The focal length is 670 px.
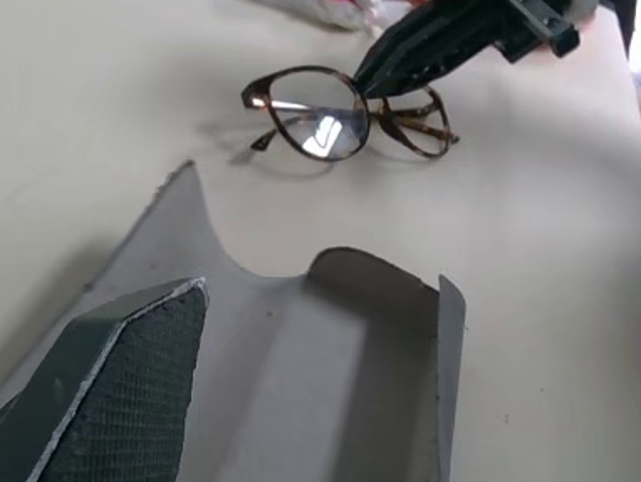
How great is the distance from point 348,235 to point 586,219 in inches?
5.64

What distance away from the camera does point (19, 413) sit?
2.60 inches

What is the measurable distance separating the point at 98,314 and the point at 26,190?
19.0 centimetres

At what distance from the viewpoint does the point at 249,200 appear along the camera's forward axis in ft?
0.93

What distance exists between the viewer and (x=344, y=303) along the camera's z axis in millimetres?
249

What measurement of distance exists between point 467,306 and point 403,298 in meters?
0.03

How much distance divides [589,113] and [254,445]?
0.35 metres

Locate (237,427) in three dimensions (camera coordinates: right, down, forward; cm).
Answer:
(-2.5, 5.6, 20.2)

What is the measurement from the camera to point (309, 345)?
231 mm

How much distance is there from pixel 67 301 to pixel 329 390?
3.50 inches

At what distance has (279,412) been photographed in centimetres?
20.9

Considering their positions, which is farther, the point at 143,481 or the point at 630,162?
the point at 630,162

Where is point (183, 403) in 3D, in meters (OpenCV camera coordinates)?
(-0.019, 0.023, 0.094)

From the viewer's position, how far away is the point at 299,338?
232mm

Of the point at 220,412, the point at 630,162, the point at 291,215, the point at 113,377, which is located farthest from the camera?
the point at 630,162

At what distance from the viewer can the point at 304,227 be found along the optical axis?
0.28 meters

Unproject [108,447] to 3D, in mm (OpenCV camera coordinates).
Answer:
(-22, 22, 70)

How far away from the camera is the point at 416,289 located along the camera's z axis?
0.26 m

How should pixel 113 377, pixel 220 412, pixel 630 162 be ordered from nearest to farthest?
pixel 113 377
pixel 220 412
pixel 630 162

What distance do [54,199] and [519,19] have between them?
0.22 m

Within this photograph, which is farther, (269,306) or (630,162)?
(630,162)

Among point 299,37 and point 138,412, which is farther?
point 299,37

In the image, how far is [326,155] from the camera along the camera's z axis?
32.1cm
